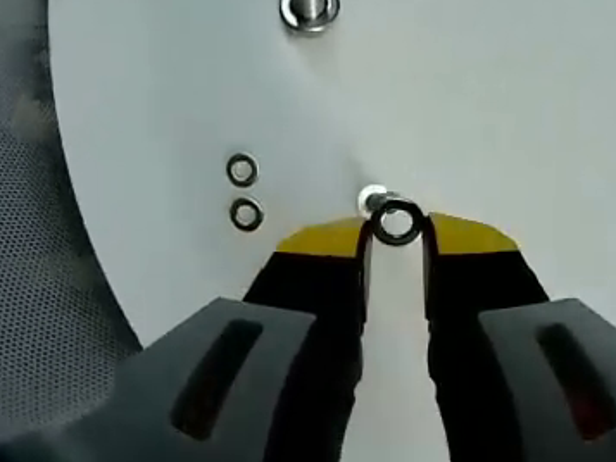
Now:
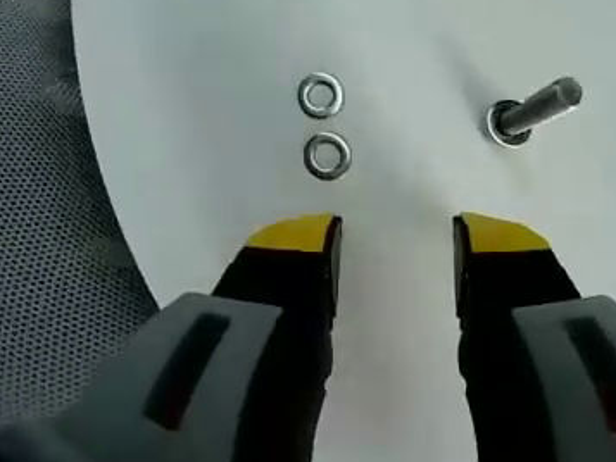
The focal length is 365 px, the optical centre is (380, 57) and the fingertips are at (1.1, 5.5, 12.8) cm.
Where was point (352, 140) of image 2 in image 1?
[264, 203]
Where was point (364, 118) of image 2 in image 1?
[274, 188]
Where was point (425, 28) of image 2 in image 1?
[327, 120]
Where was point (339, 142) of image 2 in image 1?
[255, 204]
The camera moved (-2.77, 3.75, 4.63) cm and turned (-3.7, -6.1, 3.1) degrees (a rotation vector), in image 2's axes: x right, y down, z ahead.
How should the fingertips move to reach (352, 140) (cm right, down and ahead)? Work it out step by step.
Match in image 1: (264, 203)
Lens distortion: too large to triangulate
Estimated depth ≈ 14.5 cm
Right of the camera = (x - centre x) * depth / focal length = (352 - 380) * 14.5 / 365 = -1.1 cm
Down from the camera = (y - centre y) * depth / focal length = (140 - 57) * 14.5 / 365 = 3.3 cm
Offset = (right, down, depth) - fingertips = (-1.1, 3.3, 14.5) - (1.1, 5.5, 12.8) = (-2.2, -2.2, 1.7) cm
Between the fingers? no
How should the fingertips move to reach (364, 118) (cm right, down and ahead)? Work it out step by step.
Match in image 1: (274, 188)
Lens distortion: too large to triangulate
Estimated depth ≈ 14.8 cm
Right of the camera = (x - centre x) * depth / focal length = (364 - 380) * 14.8 / 365 = -0.6 cm
Down from the camera = (y - centre y) * depth / focal length = (118 - 57) * 14.8 / 365 = 2.5 cm
Offset = (right, down, depth) - fingertips = (-0.6, 2.5, 14.8) - (1.1, 5.5, 12.8) = (-1.7, -3.0, 2.0) cm
Between the fingers? no
